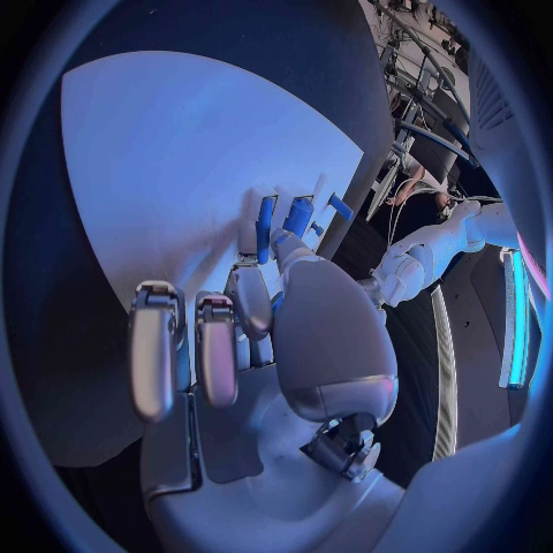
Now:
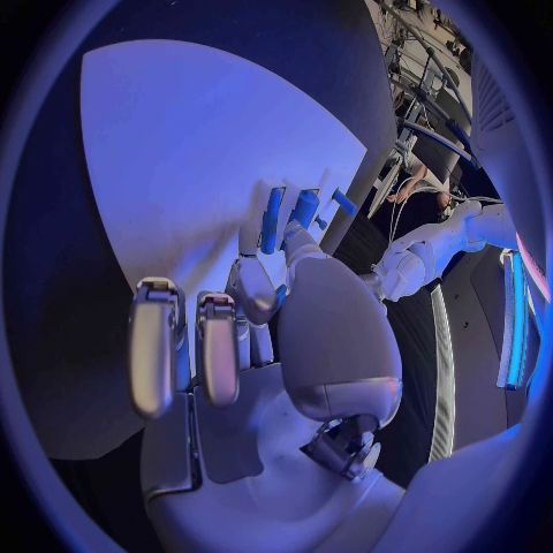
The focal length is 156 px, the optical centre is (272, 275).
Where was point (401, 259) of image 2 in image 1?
[400, 263]
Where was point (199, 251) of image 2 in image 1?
[190, 264]
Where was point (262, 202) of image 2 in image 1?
[253, 211]
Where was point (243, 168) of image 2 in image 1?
[232, 177]
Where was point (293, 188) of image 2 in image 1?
[285, 196]
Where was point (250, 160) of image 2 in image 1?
[239, 169]
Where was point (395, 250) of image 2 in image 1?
[394, 254]
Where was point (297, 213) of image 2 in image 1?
[291, 221]
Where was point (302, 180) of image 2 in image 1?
[295, 187]
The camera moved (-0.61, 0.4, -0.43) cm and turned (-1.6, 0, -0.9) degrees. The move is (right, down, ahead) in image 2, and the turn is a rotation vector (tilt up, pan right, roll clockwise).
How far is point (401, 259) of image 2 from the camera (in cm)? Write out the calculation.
In image 1: (400, 263)
Lens distortion: too large to triangulate
Depth ≈ 27.6 cm
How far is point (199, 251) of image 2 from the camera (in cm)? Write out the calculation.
In image 1: (190, 264)
Lens distortion: too large to triangulate
Depth ≈ 11.8 cm
